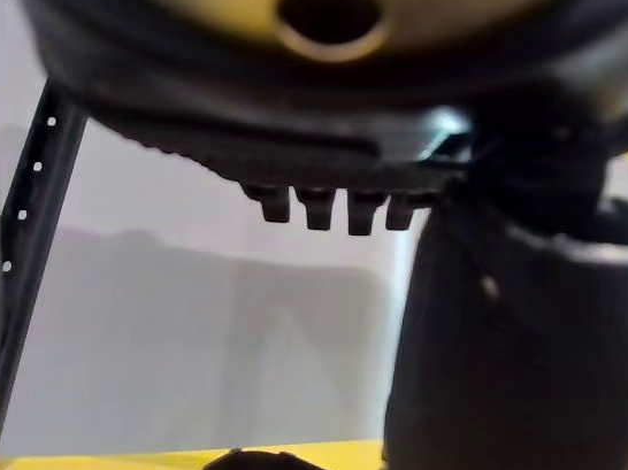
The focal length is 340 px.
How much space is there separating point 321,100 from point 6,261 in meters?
0.534

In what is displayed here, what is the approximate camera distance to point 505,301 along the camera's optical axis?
0.048m

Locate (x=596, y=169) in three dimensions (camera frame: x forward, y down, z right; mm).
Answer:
(50, -10, 43)

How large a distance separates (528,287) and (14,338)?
1.764 ft

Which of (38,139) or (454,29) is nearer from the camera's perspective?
(454,29)

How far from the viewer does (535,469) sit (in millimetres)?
45

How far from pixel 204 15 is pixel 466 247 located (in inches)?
1.85

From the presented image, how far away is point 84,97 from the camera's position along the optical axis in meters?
0.049

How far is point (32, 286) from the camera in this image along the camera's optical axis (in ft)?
1.460

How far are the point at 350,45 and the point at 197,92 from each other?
0.021 metres

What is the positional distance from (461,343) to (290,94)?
42mm

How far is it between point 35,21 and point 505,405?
0.080 meters

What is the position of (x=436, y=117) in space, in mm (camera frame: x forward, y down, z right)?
(48, -16, 17)

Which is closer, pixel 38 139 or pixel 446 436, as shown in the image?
pixel 446 436

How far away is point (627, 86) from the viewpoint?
0.086 meters

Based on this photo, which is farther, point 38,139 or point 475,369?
point 38,139

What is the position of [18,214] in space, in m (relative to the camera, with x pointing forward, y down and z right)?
(0.442, -0.024, -0.354)

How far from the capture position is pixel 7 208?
441mm

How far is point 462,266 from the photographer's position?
50 millimetres

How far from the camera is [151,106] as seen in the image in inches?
1.90

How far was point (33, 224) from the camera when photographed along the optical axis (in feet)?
1.451
